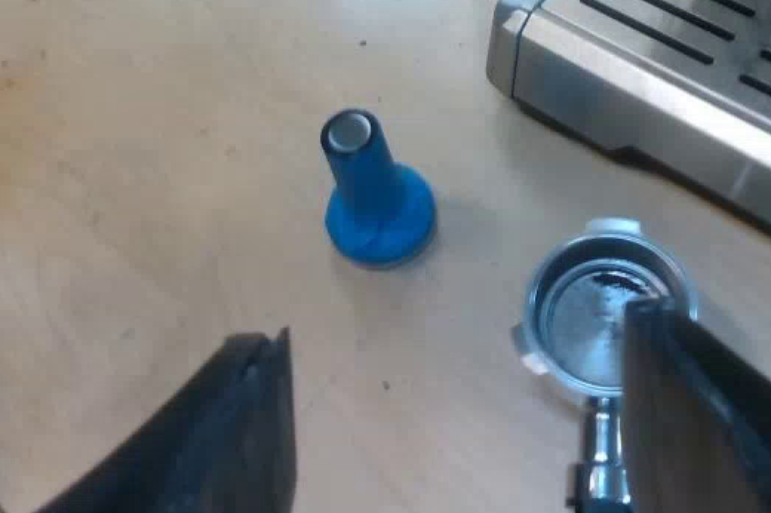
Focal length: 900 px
In reality, the blue tamper near [377, 196] is 44 mm wide.
In this photo, of the table near [129, 104] and the blue tamper near [377, 196], the one closer to the camera is the blue tamper.
